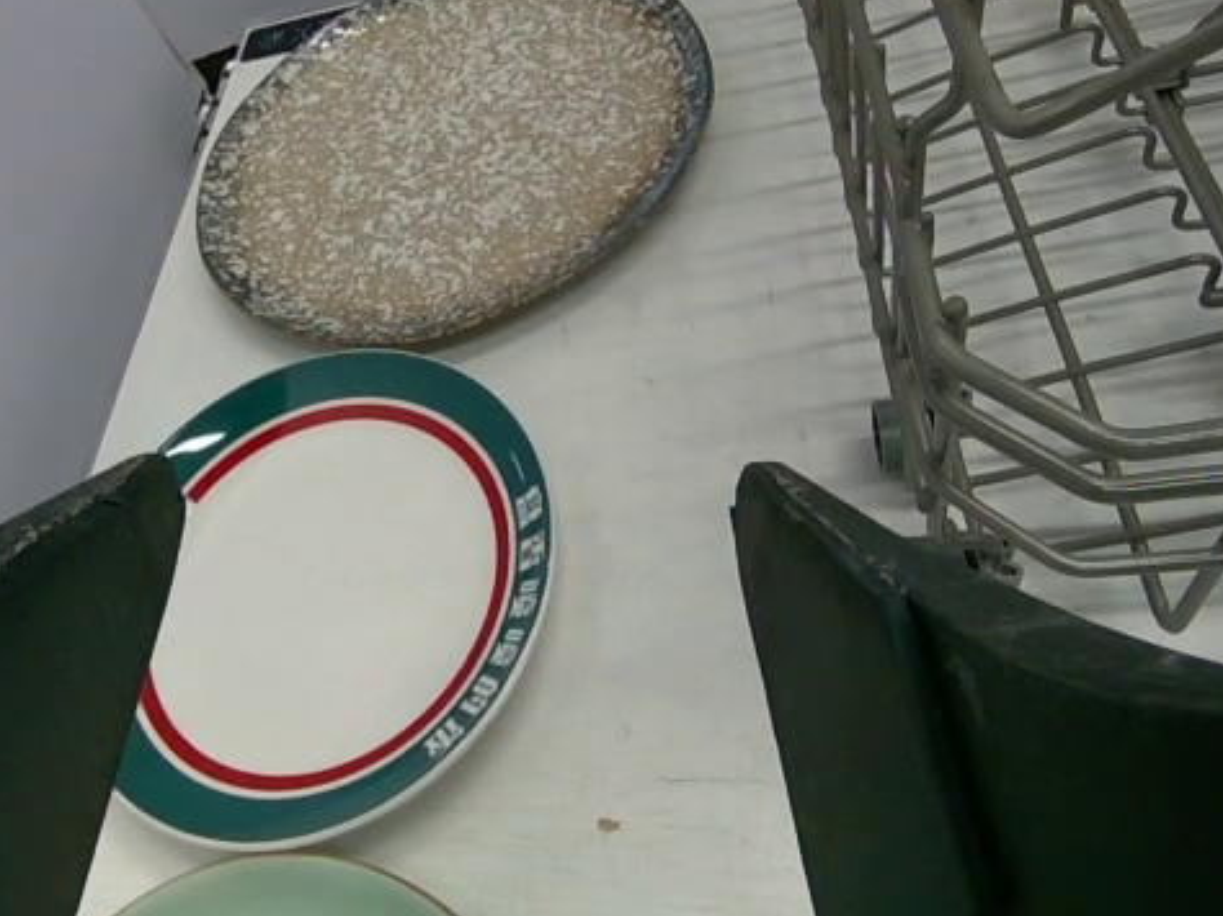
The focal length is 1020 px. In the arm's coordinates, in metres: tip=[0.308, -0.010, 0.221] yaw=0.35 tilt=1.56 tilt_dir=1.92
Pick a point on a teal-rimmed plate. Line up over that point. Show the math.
Teal-rimmed plate: at (341, 592)
Going straight down, the gripper lands at: (667, 842)
Offset right in the image ≈ -0.114 m
Offset up in the image ≈ 0.096 m
Image right, in the arm's axes = (cos(yaw), sin(yaw)) = (cos(0.35), sin(0.35)) = (0.939, 0.343)
Image up, in the arm's axes = (-sin(yaw), cos(yaw)) = (-0.343, 0.939)
Move = offset right × image right + offset up × image up = -0.114 × (0.939, 0.343) + 0.096 × (-0.343, 0.939) = (-0.140, 0.051) m
Goal = tip + move = (0.308, -0.010) + (-0.140, 0.051) = (0.168, 0.041) m
Length of the move = √((-0.140)² + 0.051²) = 0.149 m
Lined up to begin with (within 0.02 m)? 0.149 ≥ 0.02, so no
